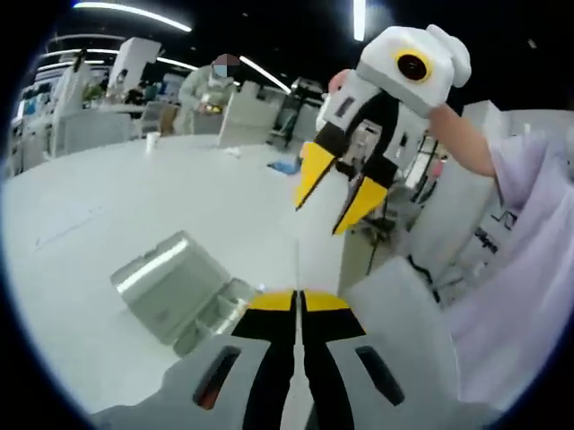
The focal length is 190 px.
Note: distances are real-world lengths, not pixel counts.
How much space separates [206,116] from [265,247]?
1353 mm

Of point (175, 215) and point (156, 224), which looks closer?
point (156, 224)

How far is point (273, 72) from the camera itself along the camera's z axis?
4131 mm

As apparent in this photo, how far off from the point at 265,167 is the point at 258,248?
691 millimetres

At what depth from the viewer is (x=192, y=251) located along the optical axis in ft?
0.90

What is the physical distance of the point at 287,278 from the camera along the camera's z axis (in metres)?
0.39

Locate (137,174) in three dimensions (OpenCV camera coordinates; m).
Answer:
(-0.550, -0.124, 0.495)

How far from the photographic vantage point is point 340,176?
5.234 feet

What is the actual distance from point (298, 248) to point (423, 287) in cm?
32.6

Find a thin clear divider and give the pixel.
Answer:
[297,260]

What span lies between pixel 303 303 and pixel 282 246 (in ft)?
1.27

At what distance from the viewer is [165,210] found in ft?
1.35

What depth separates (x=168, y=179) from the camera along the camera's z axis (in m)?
0.55

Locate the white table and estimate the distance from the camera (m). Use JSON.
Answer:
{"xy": [134, 188], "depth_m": 0.429}

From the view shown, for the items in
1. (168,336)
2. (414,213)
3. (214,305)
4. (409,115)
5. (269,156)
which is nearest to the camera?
(409,115)

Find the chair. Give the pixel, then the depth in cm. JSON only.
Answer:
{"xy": [404, 313], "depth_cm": 23.4}

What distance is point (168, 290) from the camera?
0.20m

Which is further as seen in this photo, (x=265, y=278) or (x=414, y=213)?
(x=414, y=213)

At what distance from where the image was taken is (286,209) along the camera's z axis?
0.68 m

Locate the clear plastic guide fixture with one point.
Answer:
(166, 279)

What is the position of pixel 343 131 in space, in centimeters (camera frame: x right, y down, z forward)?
(3.7, -5.9, 13.2)
